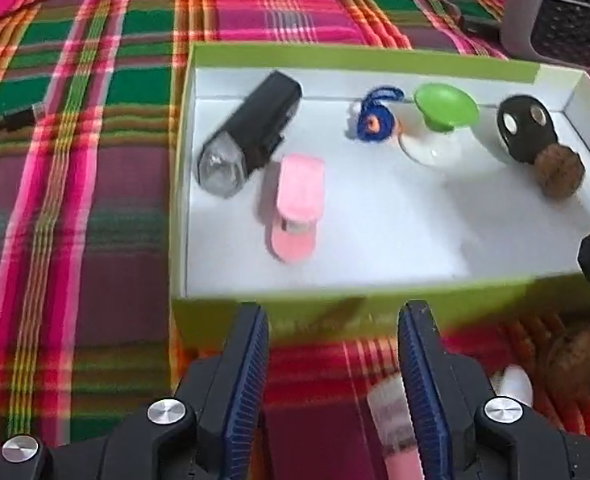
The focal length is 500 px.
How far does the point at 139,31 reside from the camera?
29.2 centimetres

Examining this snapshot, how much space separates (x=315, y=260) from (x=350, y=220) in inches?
1.06

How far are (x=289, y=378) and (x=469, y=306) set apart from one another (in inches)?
2.63

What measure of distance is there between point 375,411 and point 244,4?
0.961ft

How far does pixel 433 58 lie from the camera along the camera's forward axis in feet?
0.806

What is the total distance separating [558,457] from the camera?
0.212 ft

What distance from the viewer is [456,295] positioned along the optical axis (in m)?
0.157

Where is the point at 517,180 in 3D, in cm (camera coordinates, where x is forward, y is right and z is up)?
(23.9, 11.5, 3.0)

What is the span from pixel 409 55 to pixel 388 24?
0.104m

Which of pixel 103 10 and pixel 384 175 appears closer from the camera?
pixel 384 175

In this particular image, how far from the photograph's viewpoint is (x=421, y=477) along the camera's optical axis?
0.133 meters

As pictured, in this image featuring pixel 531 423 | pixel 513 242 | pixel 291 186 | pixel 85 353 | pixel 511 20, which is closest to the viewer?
pixel 531 423

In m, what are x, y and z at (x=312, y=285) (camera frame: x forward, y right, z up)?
(0.190, 0.007, -0.018)

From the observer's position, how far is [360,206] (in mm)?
218

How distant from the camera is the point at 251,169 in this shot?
0.667ft

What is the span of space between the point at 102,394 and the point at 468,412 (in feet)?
0.410

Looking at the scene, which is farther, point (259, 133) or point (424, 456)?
point (259, 133)

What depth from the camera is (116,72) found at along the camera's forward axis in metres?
0.262

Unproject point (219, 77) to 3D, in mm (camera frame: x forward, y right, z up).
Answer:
(241, -39, 82)

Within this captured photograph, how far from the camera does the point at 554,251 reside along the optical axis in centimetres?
21.2

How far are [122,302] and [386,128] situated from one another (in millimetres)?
145

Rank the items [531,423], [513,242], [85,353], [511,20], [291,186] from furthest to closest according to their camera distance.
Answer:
[511,20], [513,242], [291,186], [85,353], [531,423]

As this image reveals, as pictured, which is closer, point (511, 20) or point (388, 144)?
point (388, 144)
